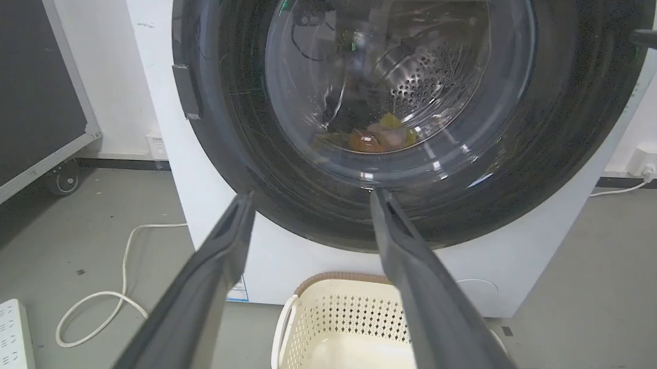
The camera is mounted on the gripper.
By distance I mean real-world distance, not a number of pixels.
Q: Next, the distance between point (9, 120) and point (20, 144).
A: 7.1 centimeters
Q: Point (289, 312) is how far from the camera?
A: 44.9 centimeters
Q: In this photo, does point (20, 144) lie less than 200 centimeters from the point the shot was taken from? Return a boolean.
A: True
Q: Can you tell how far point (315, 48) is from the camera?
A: 35.0 centimeters
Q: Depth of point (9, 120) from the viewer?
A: 69.4 centimeters
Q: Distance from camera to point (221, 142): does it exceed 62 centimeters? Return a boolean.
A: False
